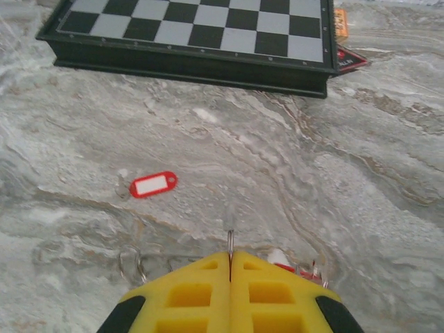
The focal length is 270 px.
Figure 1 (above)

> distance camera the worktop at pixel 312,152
about 30 cm
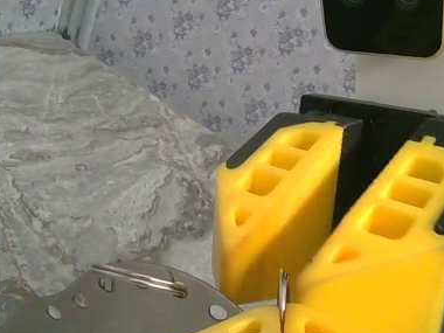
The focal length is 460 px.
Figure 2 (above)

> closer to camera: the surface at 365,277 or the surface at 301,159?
the surface at 365,277
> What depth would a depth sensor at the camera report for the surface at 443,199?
about 10 cm
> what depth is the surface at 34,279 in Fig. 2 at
about 38 cm
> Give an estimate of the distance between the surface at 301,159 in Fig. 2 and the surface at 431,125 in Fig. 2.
about 4 cm
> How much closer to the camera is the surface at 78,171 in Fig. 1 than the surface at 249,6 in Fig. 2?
42 cm
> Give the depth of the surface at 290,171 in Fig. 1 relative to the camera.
about 29 cm
